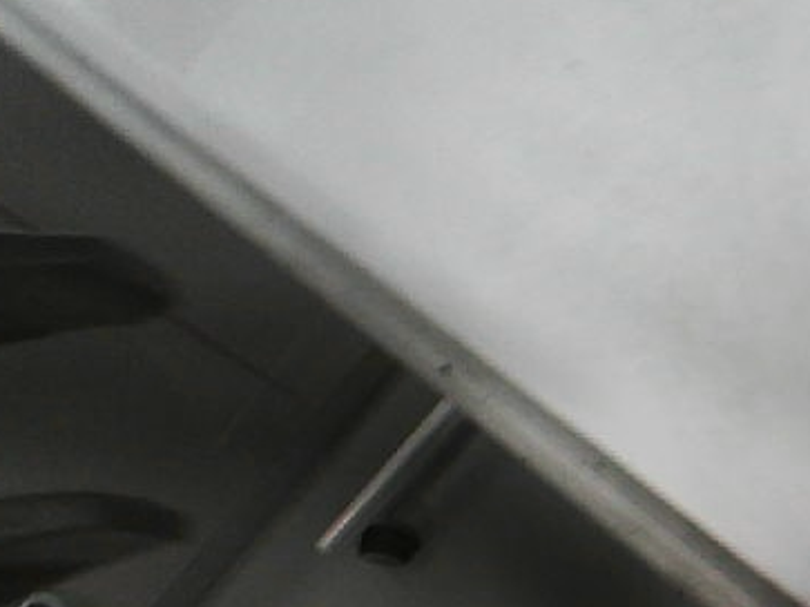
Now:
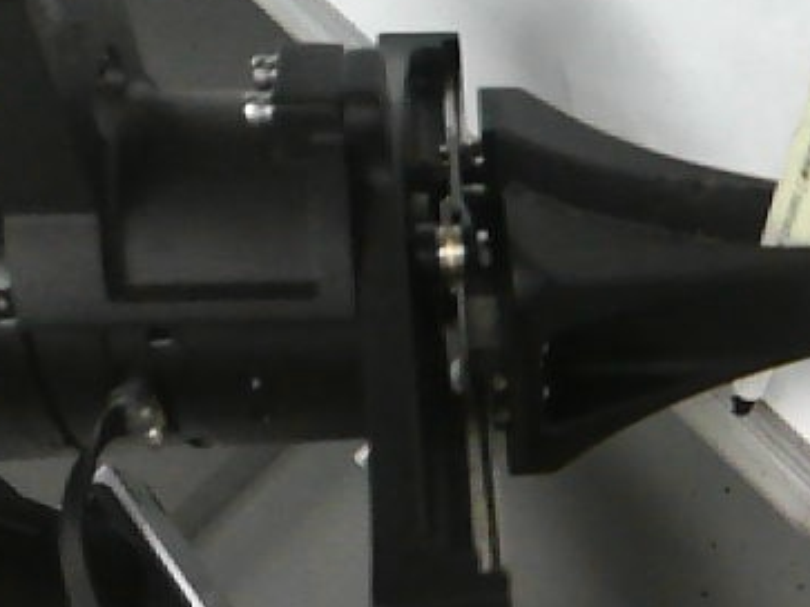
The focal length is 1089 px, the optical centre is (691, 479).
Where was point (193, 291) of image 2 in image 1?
moved
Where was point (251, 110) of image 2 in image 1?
moved
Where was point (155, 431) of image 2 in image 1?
moved
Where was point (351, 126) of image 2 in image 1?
moved
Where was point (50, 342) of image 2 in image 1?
moved
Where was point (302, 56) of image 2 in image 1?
moved
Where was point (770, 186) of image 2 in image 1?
moved
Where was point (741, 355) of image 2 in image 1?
moved
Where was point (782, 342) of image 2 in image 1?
moved
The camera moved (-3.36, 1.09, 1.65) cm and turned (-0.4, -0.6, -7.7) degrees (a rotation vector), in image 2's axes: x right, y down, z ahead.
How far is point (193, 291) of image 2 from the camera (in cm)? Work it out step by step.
Same point in image 1: it moved, so can't triangulate
Depth: about 17.2 cm
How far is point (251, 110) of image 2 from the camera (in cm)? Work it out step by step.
Same point in image 1: it moved, so can't triangulate
Depth: about 17.3 cm
